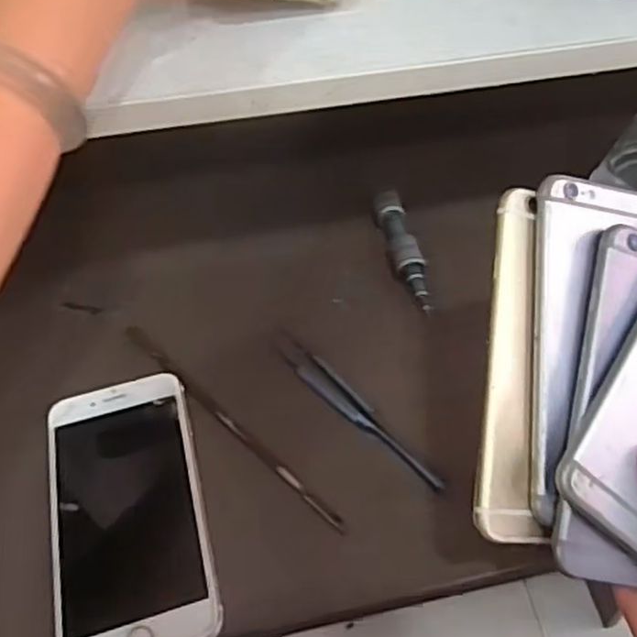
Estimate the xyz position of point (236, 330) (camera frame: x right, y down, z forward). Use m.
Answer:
(-0.044, 0.005, 0.404)

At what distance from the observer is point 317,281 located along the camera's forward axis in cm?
42.1

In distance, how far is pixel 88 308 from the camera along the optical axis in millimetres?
435

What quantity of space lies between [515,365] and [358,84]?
0.486 ft

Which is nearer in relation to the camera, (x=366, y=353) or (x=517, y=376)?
(x=517, y=376)

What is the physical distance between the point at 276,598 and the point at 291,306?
15.6cm

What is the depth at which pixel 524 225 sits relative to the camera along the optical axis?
0.282 meters

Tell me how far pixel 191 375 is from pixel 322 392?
7.0 cm

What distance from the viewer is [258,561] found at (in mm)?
331

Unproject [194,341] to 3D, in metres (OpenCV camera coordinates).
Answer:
(-0.065, 0.011, 0.403)

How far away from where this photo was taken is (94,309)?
0.434 m

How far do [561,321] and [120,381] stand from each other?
231 millimetres

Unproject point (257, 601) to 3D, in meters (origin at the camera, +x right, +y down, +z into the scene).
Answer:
(-0.025, 0.120, 0.321)

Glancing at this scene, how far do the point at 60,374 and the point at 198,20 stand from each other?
0.197m

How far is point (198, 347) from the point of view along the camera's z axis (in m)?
0.399

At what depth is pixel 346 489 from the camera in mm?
346

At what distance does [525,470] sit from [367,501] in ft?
0.305

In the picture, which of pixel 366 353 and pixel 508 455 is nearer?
pixel 508 455

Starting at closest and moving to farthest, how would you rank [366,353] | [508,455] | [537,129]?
1. [508,455]
2. [366,353]
3. [537,129]

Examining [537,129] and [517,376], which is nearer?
[517,376]

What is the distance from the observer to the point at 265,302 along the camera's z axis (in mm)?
414

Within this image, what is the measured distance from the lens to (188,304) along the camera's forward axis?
0.421 meters

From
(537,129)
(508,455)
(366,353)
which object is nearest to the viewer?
(508,455)
